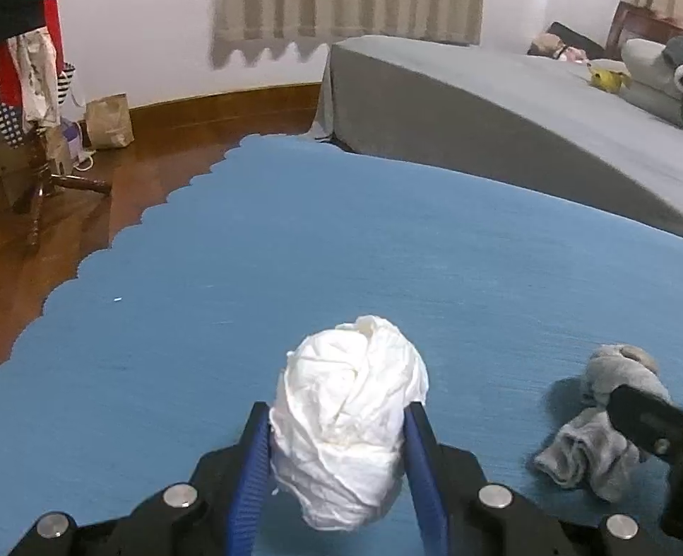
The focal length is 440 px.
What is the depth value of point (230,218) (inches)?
Looks like 12.6 inches.
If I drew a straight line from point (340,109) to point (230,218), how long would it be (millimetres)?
Just about 1621 millimetres.
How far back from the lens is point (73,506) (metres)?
About 0.137 metres.
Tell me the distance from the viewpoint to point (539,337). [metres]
It's 0.227 metres away.
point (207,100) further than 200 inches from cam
Nope
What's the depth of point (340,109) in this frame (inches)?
Point (340,109) sits about 70.4 inches away.
